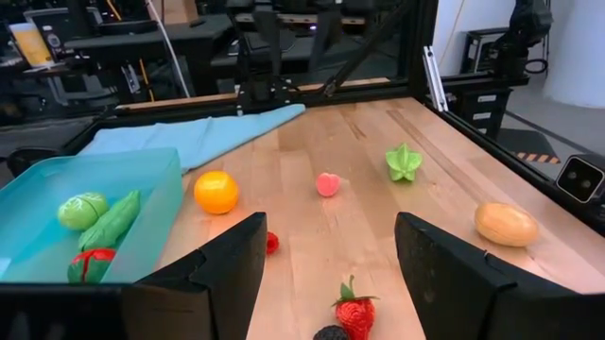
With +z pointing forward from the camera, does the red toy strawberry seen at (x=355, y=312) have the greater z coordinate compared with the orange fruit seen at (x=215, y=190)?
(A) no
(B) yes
A
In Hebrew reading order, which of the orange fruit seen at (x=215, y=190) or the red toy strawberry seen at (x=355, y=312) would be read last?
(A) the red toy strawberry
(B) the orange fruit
B
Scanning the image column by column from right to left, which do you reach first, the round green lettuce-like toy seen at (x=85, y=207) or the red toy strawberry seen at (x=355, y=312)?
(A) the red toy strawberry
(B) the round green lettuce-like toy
A
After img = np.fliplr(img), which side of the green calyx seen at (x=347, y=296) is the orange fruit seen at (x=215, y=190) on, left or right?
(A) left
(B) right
B
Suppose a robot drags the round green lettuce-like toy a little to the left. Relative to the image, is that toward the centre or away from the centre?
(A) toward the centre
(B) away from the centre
B
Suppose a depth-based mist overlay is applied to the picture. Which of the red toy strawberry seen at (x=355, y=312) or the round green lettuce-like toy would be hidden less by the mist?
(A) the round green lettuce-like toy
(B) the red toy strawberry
B
